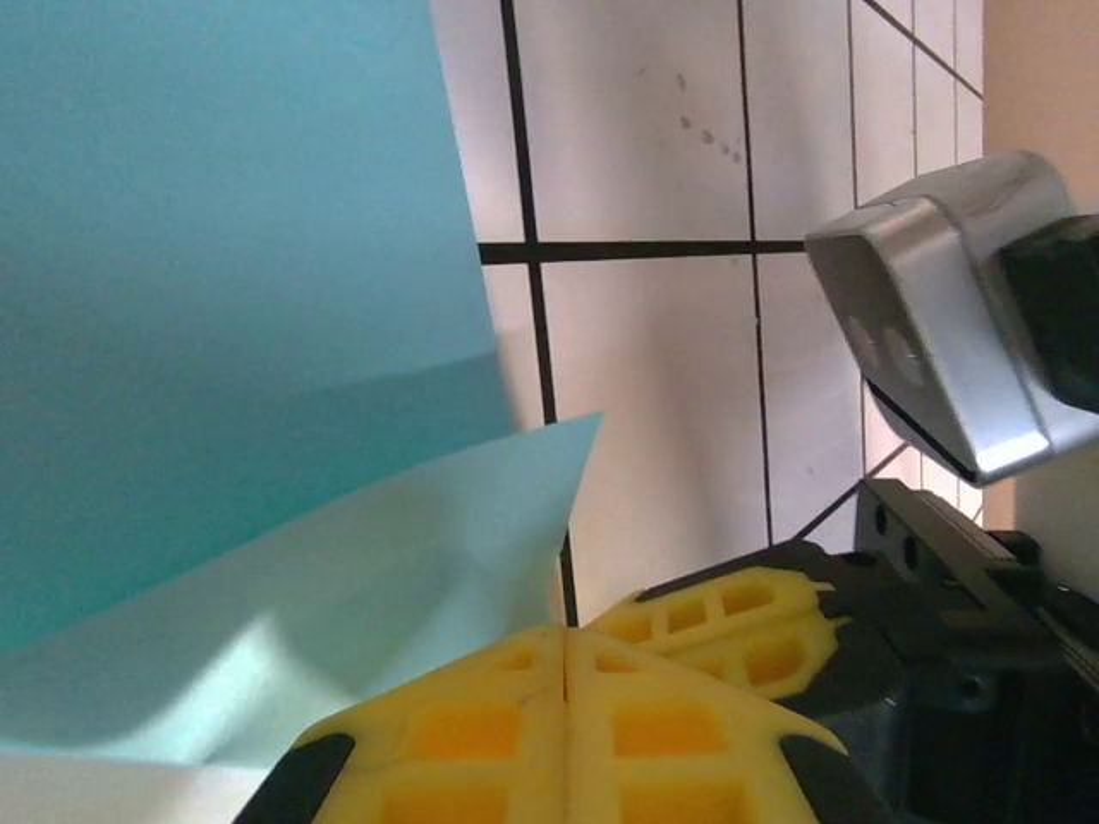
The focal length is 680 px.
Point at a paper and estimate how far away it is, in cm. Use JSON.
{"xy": [399, 579], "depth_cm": 11.0}
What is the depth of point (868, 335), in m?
0.11
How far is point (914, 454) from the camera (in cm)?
35.8
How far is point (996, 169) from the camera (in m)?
0.08
